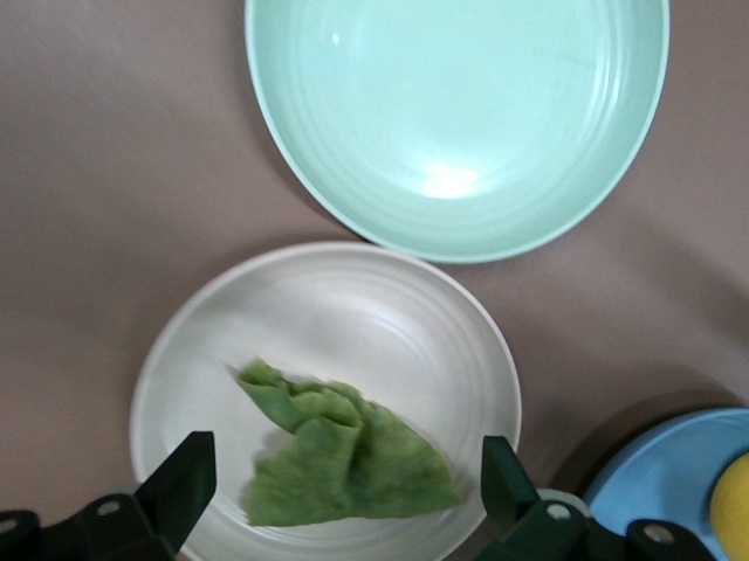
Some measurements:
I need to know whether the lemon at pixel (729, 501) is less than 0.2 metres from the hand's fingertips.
Nope.
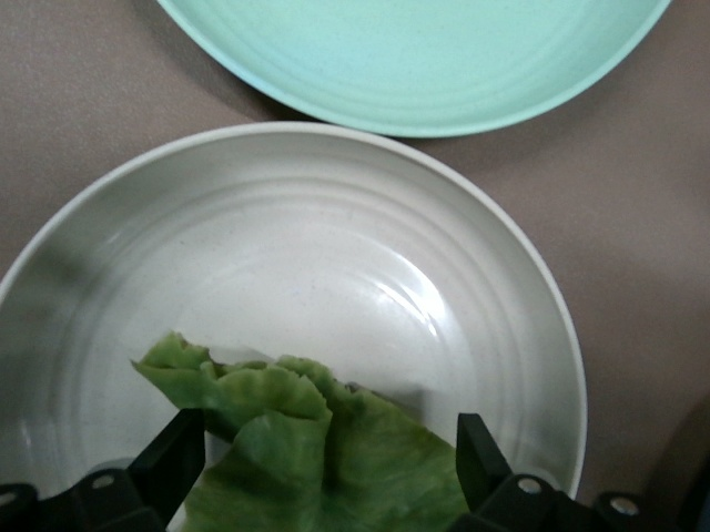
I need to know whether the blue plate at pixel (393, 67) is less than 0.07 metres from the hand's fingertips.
Nope.
